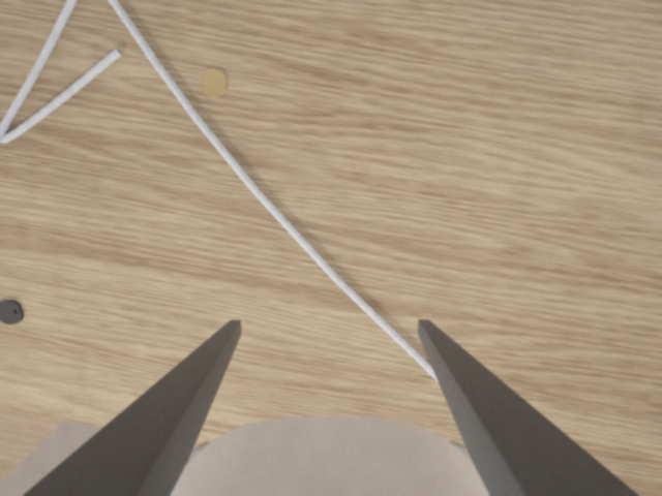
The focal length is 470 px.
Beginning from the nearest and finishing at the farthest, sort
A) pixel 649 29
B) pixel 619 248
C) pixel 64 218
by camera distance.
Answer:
pixel 649 29 → pixel 619 248 → pixel 64 218

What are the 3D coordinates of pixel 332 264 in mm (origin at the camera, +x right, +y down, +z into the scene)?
(1, 13, 376)

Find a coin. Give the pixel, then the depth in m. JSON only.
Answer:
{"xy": [213, 83], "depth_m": 0.346}

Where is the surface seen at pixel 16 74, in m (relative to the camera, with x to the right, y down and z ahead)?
(-0.241, -0.133, 0.357)

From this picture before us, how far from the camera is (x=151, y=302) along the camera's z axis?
397 millimetres

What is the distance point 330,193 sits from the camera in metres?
0.362

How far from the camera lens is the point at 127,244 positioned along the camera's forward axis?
1.264 feet

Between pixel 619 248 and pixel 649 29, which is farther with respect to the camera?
pixel 619 248

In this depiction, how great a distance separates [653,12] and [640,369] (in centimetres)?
26.8

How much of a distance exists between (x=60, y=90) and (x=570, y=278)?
0.420 meters

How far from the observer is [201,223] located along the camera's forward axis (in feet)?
1.234

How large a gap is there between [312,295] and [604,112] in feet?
0.838

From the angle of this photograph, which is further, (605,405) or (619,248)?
(605,405)

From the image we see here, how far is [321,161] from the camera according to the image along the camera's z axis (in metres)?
0.357

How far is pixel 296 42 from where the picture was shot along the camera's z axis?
33.7cm

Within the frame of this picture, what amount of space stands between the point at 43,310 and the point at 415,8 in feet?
1.274

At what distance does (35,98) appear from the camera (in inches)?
14.21

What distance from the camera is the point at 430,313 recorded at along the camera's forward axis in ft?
1.249
